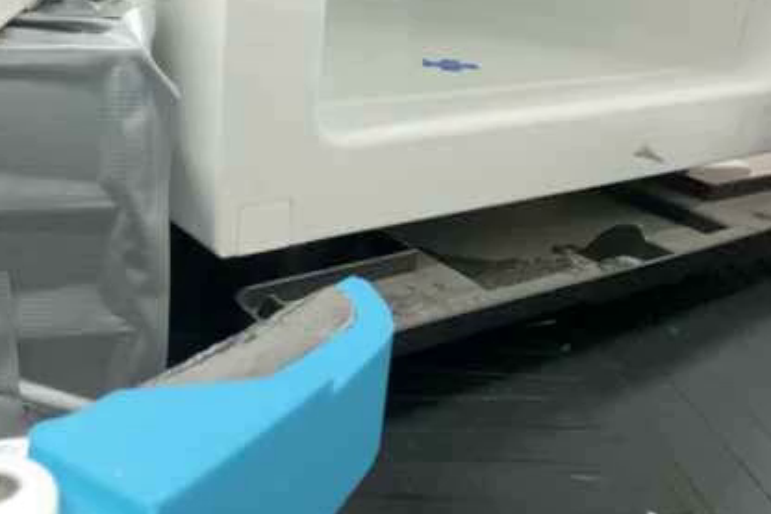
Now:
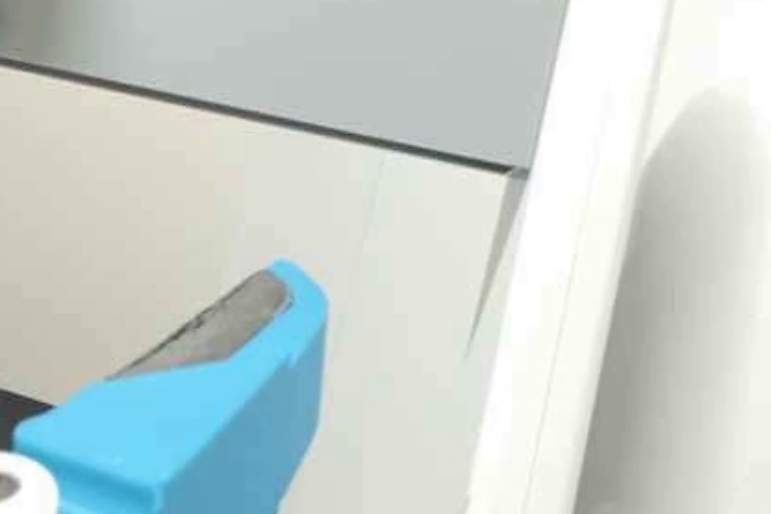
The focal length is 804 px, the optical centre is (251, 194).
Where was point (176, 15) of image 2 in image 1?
out of view
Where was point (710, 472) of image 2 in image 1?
out of view
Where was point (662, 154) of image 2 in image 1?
out of view
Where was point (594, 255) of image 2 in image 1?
out of view
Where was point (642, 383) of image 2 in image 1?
out of view
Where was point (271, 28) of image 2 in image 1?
out of view
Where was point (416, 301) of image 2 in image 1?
out of view
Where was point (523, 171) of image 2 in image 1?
out of view
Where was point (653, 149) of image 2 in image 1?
out of view
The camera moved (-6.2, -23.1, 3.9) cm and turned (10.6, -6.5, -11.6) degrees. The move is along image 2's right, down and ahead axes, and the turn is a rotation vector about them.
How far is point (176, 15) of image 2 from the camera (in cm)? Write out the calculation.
In image 1: out of view, so can't triangulate
Depth by eye ≈ 18.2 cm
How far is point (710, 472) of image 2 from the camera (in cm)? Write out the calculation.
In image 1: out of view, so can't triangulate
Depth by eye ≈ 18.6 cm
